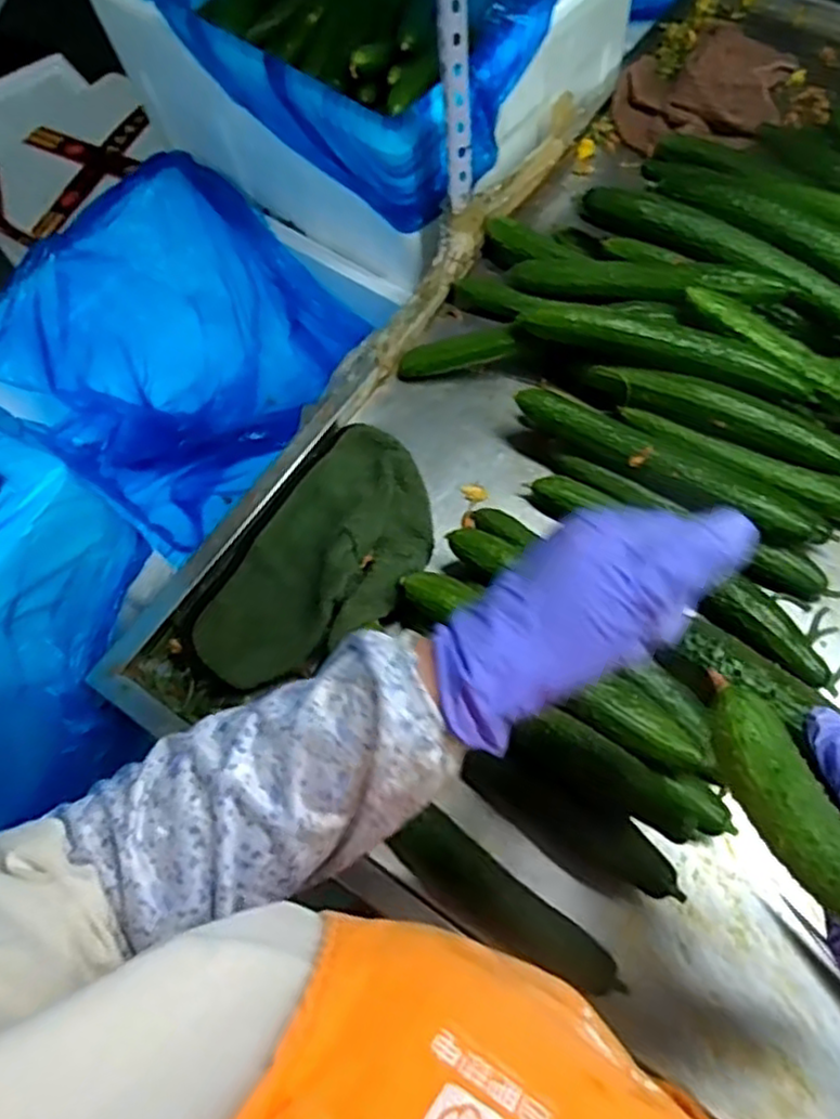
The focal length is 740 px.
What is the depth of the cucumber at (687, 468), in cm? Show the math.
Edges: (516, 401), (823, 540)
True size ≈ 26.6 cm
Size in the image = √((823 − 516)² + (540 − 401)²) = 337 px
Distance = focal length × true size ÷ size in the image = 740 × 26.6 ÷ 337 = 58.4 cm
